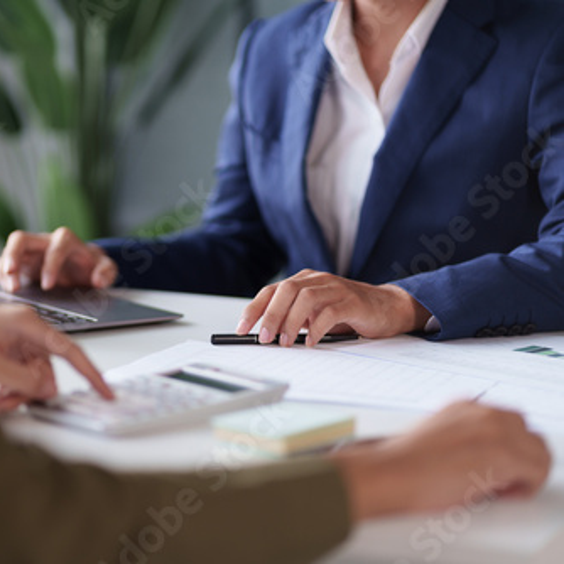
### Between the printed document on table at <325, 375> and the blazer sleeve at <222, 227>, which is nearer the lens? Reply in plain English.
The printed document on table sits closer.

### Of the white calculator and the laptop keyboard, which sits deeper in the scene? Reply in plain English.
The laptop keyboard is further.

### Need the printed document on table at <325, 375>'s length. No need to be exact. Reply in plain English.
I'd say 1 ft.

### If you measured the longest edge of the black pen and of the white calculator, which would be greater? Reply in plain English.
Looks like the white calculator.

